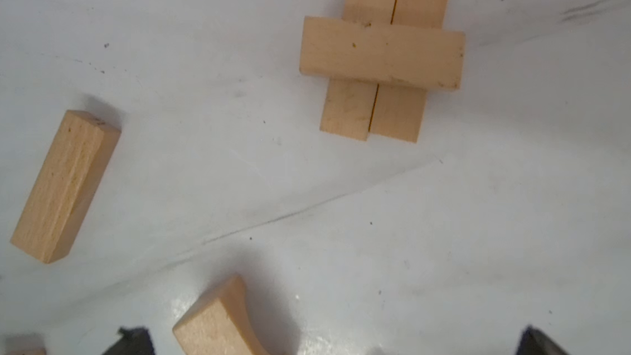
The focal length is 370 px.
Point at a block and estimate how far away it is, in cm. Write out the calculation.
Pixel: (86, 138)
Edge pixels: (34, 257), (95, 117)
Size in the image = √((95 − 34)² + (257 − 117)²) = 153 px
Actual size ≈ 7.8 cm
Depth = focal length × actual size ÷ size in the image = 370 × 7.8 ÷ 153 = 18.9 cm
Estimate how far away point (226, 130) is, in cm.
20.7
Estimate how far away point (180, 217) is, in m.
0.21
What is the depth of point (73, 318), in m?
0.22
